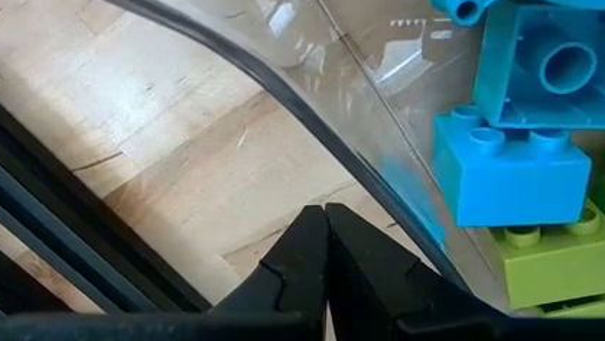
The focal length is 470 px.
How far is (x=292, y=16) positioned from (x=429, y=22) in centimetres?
3.9

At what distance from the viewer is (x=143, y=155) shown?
0.16m

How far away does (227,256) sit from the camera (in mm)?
178

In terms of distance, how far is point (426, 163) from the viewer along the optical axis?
0.507 ft

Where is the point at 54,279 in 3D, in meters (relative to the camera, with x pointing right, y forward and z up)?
(-0.102, 0.189, -0.045)

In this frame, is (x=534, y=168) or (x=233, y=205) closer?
(x=534, y=168)

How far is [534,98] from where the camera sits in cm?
11.9

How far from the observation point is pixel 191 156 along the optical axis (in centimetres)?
15.6

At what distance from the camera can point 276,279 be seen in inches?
2.70

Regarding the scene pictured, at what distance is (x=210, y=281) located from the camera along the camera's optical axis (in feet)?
0.61

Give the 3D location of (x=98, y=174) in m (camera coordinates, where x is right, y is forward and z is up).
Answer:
(-0.071, 0.160, -0.001)

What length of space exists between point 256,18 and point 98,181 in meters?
0.08

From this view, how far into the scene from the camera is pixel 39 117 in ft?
0.49

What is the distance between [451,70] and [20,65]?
13.2 cm

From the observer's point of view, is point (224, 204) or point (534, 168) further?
point (224, 204)

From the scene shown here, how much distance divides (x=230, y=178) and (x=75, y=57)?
0.06 m

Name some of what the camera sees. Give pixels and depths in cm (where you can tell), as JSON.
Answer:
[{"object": "teal block", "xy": [511, 166], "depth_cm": 12.0}, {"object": "clear tray", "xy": [319, 71]}, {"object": "lime block", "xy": [562, 253], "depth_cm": 13.1}]
